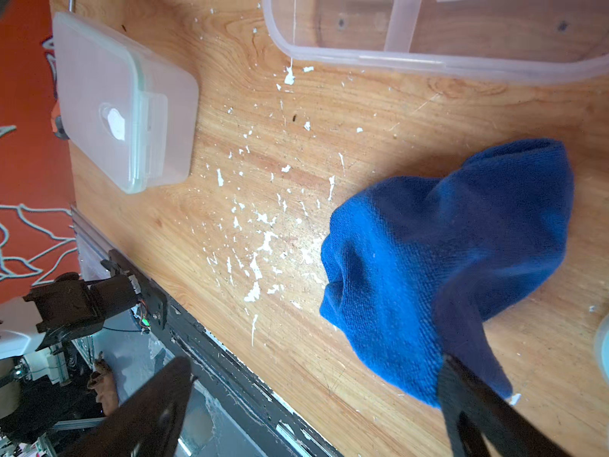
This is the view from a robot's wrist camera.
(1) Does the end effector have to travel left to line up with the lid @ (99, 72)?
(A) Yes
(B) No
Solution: A
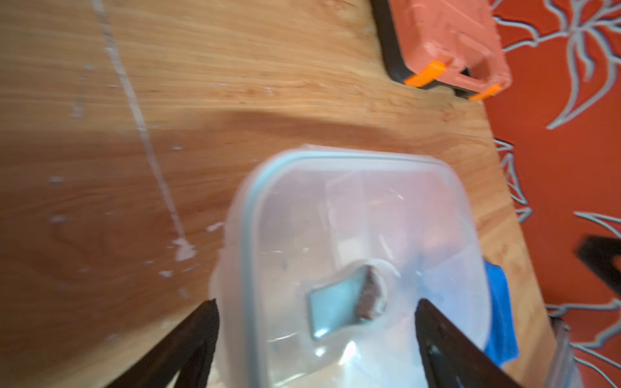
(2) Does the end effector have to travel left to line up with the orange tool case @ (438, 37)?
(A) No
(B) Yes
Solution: A
